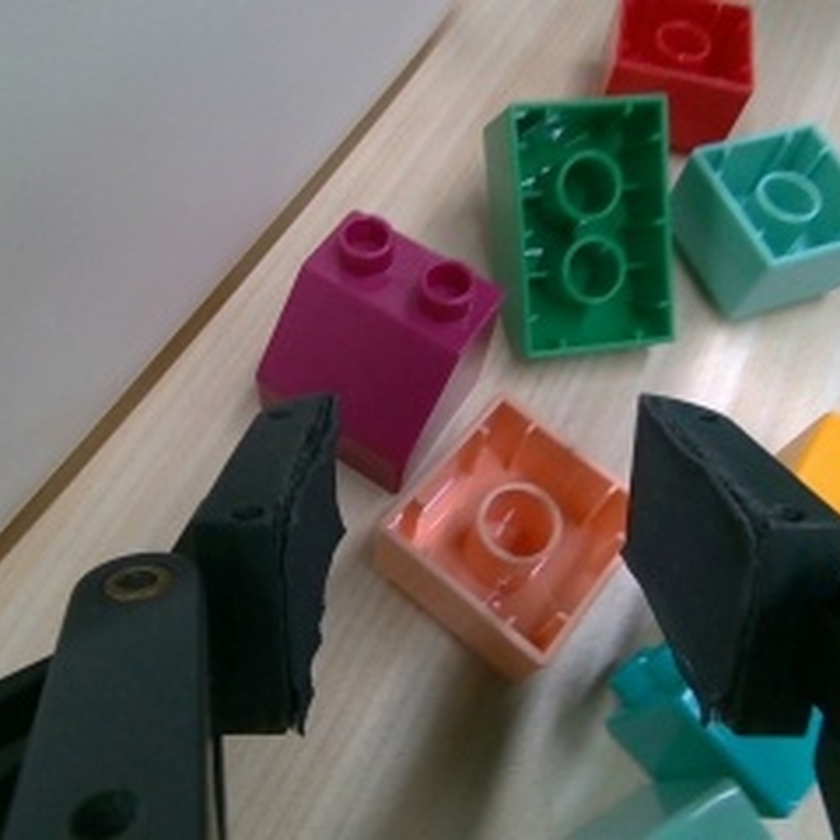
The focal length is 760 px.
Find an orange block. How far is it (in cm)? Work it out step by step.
Position in the image: (502, 533)
Endpoints: (432, 475), (590, 602)
Span in the image = sqrt((590 - 432)^2 + (602 - 475)^2) = 203 px
True span: about 3.1 cm
Depth = focal length * true span / span in the image = 760 * 3.1 / 203 = 11.6 cm
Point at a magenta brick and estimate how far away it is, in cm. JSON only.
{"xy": [379, 341], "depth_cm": 12.6}
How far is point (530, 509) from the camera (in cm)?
12.1
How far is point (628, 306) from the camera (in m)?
0.16
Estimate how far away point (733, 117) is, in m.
0.17
